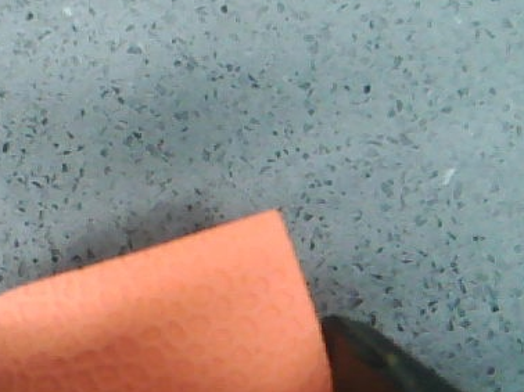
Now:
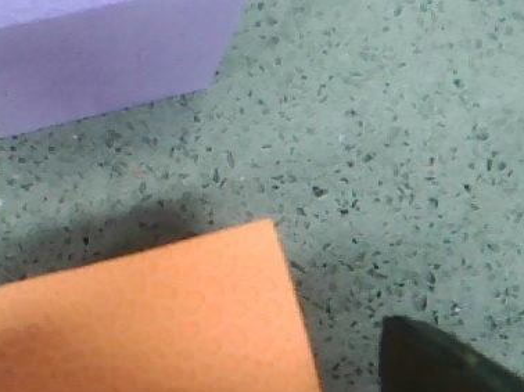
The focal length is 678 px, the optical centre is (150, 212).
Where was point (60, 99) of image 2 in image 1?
out of view
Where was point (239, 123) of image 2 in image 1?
out of view
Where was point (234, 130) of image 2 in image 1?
out of view
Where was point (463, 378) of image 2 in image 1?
on the gripper
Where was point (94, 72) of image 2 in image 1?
out of view
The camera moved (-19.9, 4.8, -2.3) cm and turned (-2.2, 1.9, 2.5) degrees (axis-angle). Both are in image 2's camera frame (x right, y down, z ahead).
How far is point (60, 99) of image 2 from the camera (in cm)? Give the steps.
Match in image 1: out of view, so can't triangulate
Estimated depth ~ 16.4 cm
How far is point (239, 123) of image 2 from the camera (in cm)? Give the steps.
Match in image 1: out of view, so can't triangulate
Estimated depth ~ 18.5 cm
